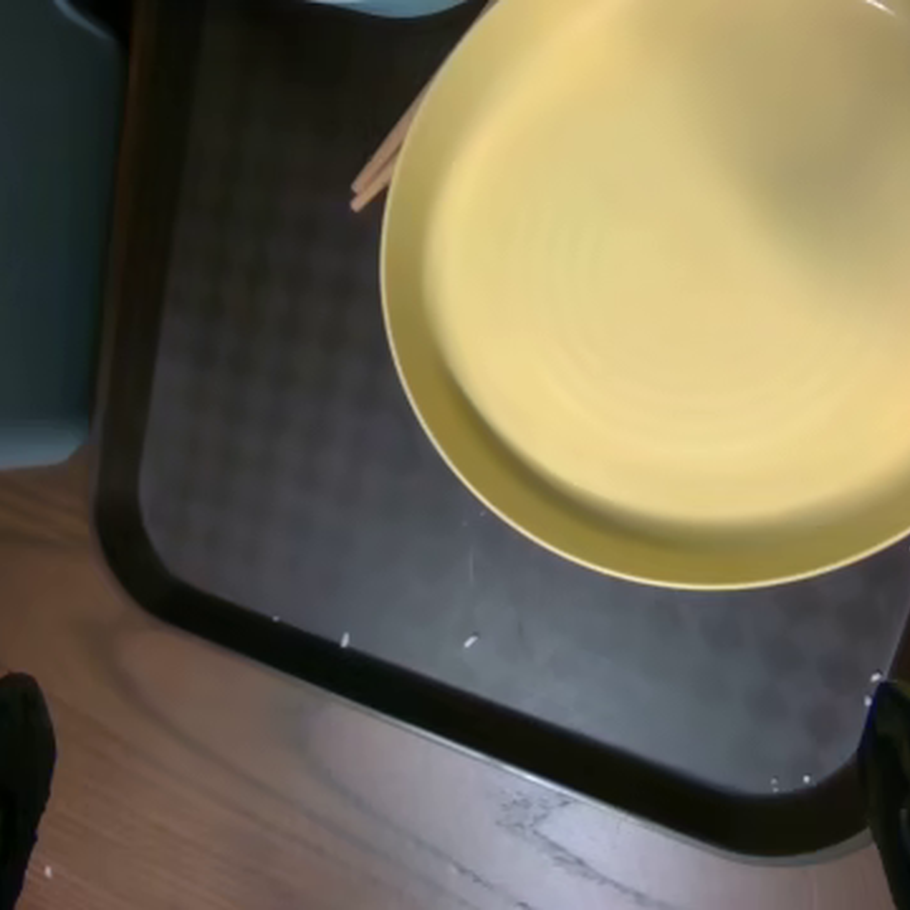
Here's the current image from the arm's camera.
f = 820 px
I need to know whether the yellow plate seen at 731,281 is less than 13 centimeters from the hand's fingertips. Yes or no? No
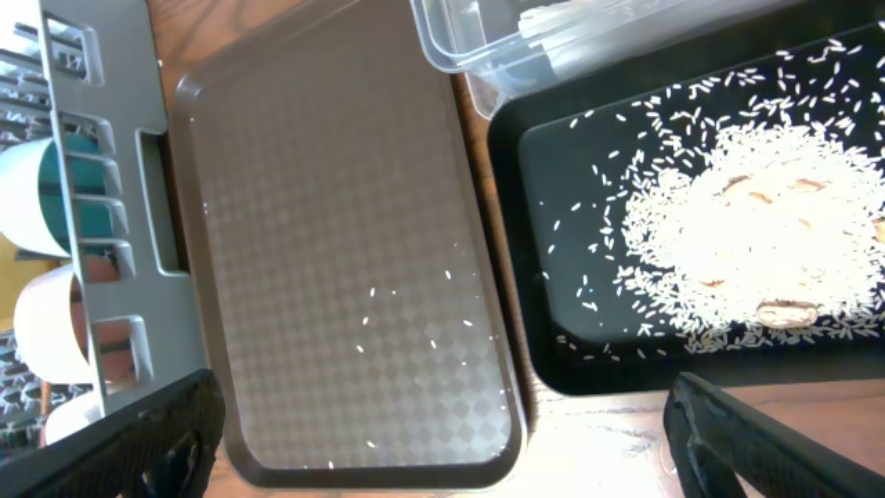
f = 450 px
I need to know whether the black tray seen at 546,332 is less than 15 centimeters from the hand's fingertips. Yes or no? No
